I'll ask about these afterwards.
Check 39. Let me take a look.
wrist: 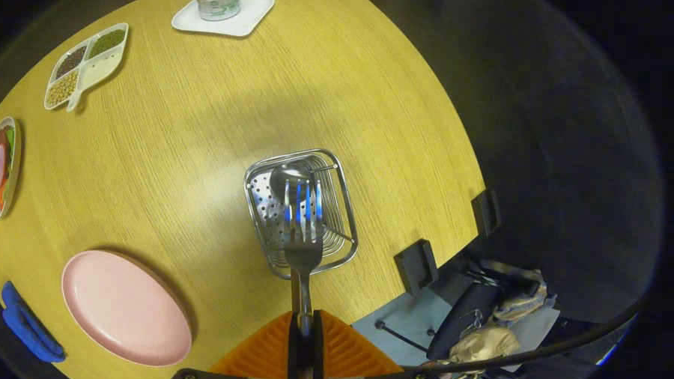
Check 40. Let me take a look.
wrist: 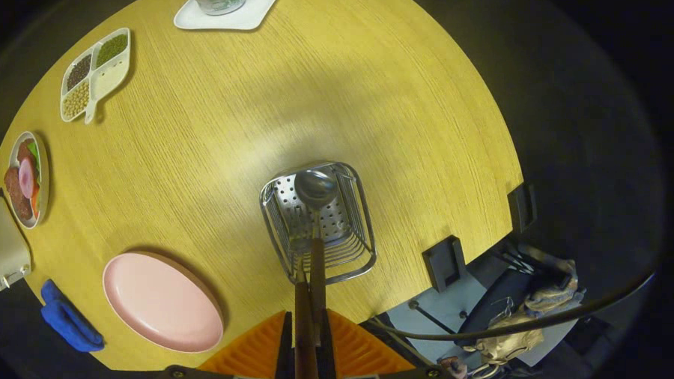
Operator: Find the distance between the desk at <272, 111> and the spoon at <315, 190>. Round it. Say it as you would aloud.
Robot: Five inches.
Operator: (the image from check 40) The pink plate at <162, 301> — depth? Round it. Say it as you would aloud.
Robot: Ten inches.
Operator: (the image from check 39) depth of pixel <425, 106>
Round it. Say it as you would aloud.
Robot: Fourteen inches.
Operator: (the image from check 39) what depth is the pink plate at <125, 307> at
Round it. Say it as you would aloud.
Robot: Seven inches.
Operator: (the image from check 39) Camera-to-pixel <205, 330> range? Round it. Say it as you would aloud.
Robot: Nine inches.
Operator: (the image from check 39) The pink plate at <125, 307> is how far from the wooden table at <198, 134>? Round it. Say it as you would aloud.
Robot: Eleven inches.
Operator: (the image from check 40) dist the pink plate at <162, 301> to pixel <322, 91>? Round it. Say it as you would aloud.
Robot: Fifteen inches.
